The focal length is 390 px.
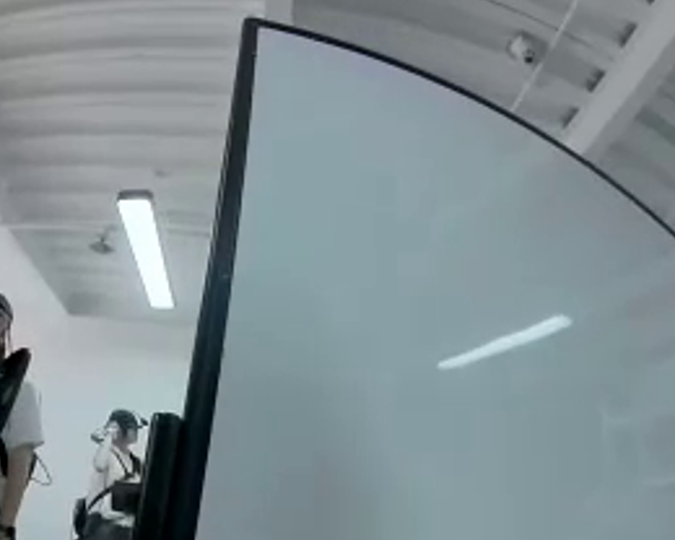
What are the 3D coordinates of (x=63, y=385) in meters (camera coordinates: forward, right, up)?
(2.673, -2.285, -0.878)

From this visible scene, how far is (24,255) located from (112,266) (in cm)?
71.8

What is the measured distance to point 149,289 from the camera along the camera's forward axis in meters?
2.40

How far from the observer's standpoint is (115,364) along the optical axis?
296.4 cm

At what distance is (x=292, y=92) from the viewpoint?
488mm

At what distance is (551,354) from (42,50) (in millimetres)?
2210

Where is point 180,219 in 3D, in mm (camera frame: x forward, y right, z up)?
(2613, -1031, 386)

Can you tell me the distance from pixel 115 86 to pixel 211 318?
2.03 metres

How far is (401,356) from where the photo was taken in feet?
1.12

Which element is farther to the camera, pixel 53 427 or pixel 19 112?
pixel 53 427

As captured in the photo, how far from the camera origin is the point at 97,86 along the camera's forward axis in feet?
5.75

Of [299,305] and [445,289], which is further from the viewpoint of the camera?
[445,289]

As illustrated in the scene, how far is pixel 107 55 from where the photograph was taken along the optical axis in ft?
5.41

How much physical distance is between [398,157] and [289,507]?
401 millimetres

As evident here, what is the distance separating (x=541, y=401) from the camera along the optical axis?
0.40m

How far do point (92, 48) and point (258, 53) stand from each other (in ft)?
5.38

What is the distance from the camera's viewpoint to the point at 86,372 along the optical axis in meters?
2.82

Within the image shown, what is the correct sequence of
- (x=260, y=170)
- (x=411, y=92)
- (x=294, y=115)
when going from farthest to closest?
(x=411, y=92), (x=294, y=115), (x=260, y=170)

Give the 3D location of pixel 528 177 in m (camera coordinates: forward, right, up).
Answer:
(0.630, 0.285, 0.144)

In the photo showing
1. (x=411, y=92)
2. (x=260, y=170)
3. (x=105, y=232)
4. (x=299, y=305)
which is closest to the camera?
(x=299, y=305)

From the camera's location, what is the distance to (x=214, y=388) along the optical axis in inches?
9.92

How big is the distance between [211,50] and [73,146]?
0.99 meters

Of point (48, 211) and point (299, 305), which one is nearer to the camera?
point (299, 305)
